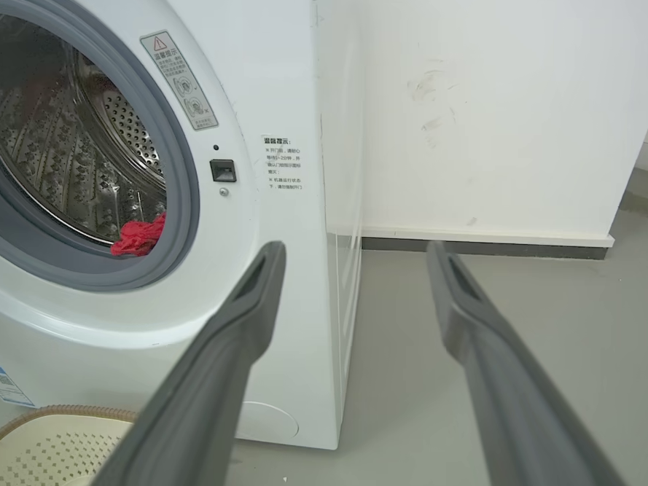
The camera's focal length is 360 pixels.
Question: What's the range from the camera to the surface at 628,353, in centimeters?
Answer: 69.4 cm

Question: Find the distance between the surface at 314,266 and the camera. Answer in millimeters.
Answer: 369 mm

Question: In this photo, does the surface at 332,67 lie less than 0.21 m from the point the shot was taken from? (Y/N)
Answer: N

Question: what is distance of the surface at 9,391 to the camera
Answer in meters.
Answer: 0.634 m

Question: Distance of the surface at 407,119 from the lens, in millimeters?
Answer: 848 mm

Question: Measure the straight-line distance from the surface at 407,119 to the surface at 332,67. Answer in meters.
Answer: 0.578 m

